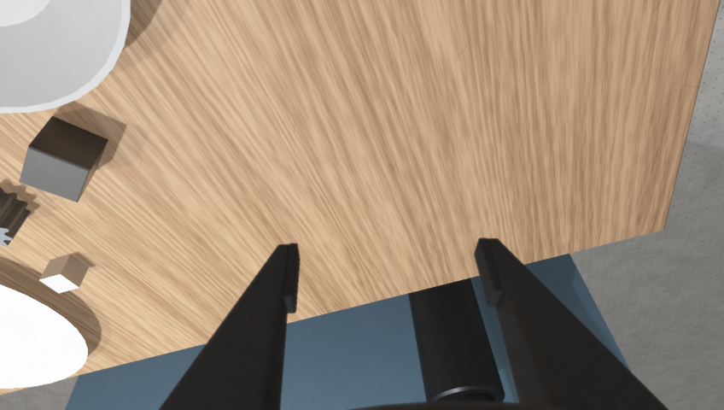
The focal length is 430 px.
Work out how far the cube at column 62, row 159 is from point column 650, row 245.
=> Between the cube at column 62, row 159 and point column 650, row 245, the distance is 171.8 cm.
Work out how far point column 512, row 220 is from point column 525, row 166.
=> Between point column 512, row 220 and point column 525, row 166, the distance is 5.1 cm.
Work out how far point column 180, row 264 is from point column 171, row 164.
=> Between point column 180, row 264 and point column 171, row 164, the distance is 9.5 cm.
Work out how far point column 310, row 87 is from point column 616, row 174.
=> Between point column 310, row 87 and point column 616, row 174, the distance is 20.6 cm.
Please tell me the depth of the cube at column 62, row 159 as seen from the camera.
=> The distance from the camera to the cube at column 62, row 159 is 21.1 cm.
